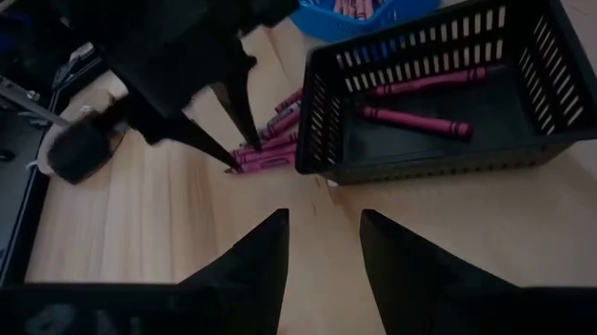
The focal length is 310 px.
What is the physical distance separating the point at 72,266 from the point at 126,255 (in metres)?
0.09

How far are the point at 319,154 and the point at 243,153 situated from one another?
10.1cm

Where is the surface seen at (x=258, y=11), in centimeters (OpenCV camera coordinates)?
(-2.5, -9.9, 19.6)

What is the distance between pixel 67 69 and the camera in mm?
595

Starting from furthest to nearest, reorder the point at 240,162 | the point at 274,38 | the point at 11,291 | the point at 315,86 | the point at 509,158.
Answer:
the point at 274,38 → the point at 240,162 → the point at 315,86 → the point at 509,158 → the point at 11,291

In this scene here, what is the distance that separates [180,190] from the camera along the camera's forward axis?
319 millimetres

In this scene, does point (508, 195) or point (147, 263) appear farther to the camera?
point (147, 263)

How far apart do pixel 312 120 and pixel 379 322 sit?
0.455 feet

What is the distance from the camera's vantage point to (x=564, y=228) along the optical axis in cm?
16.6

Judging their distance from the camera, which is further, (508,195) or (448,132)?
(448,132)

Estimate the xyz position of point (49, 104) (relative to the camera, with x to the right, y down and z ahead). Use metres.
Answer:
(-0.438, -0.112, 0.541)

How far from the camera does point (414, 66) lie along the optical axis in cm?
24.5

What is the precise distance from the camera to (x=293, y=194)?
255 mm

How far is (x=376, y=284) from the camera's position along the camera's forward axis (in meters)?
0.09

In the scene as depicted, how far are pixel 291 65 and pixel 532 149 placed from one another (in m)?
0.24

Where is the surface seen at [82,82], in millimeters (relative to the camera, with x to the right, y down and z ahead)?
(-393, -155, 558)

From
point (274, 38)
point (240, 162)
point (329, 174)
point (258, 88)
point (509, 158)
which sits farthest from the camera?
point (274, 38)

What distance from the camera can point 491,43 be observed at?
217 millimetres

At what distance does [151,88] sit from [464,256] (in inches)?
7.64

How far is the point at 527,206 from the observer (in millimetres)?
178

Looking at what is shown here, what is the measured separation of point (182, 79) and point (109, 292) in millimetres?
134

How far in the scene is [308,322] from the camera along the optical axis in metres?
0.20

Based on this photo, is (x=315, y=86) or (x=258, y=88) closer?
(x=315, y=86)
